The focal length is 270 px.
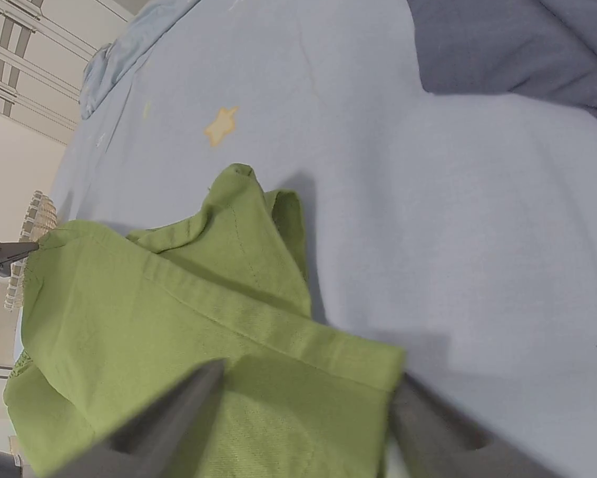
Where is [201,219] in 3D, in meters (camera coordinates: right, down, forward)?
(-0.049, -0.010, 0.133)

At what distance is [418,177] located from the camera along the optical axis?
9.6 centimetres

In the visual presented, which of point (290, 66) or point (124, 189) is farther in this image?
point (124, 189)

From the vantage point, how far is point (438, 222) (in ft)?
0.29

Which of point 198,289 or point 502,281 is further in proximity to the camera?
point 198,289

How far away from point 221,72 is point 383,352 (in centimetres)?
25.1

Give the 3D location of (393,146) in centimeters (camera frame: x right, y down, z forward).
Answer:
(3.9, -3.7, 10.5)

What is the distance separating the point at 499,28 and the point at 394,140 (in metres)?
0.07

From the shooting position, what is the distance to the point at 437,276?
8.4cm

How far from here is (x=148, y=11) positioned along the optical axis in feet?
1.65

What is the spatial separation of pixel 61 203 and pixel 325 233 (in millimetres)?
760

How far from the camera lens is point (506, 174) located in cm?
7.8

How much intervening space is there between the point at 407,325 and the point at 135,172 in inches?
11.59

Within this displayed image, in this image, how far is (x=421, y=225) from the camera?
0.09 m

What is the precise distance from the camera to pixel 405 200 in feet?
0.32

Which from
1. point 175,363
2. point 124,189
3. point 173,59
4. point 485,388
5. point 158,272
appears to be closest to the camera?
point 485,388

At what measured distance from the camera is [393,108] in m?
0.11

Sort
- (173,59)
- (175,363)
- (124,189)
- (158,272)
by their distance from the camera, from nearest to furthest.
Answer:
1. (175,363)
2. (158,272)
3. (124,189)
4. (173,59)

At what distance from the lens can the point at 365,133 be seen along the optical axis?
114 millimetres

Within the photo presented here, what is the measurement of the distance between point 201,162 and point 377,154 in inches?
5.18

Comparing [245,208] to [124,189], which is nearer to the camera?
[245,208]

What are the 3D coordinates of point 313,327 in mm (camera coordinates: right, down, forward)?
(5, 31, 95)

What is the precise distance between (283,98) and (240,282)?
0.11m
